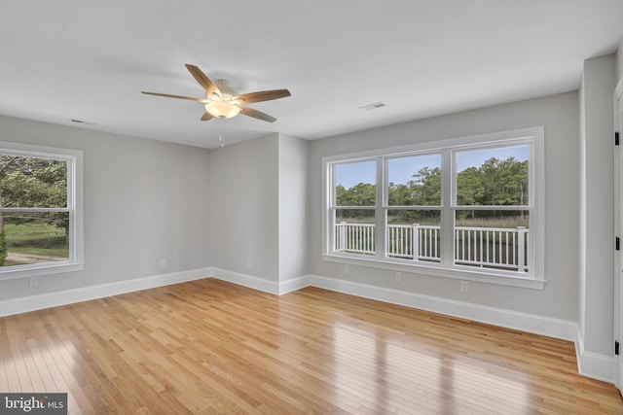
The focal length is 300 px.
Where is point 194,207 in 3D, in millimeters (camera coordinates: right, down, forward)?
(-2275, 0, 5762)

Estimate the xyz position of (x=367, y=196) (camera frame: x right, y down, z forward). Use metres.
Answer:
(0.89, -0.17, 4.74)

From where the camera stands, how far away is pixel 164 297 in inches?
179

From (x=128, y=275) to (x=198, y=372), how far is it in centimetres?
317

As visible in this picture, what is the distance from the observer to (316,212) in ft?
17.1

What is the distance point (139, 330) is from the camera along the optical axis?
3.31 metres

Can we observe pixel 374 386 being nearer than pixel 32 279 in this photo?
Yes

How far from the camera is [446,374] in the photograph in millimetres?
2430

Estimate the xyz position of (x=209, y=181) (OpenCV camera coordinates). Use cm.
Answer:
(-205, -53, 600)

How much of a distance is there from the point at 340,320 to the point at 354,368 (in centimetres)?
111

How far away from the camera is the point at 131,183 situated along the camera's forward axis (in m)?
4.91

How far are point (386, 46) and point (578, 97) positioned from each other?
2284 millimetres

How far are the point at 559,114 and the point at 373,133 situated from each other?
7.13 feet

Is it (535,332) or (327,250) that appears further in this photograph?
(327,250)

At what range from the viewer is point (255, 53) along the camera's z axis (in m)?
2.29

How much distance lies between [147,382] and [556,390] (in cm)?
313

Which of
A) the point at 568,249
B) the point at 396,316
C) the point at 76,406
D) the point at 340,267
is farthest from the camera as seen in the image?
the point at 340,267

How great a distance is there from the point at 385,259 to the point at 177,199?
152 inches

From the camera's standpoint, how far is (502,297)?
341cm

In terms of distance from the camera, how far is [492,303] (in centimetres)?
349

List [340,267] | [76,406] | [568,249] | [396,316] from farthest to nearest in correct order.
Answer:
[340,267] > [396,316] > [568,249] > [76,406]

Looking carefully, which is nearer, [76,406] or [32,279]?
[76,406]

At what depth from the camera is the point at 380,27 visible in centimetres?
198
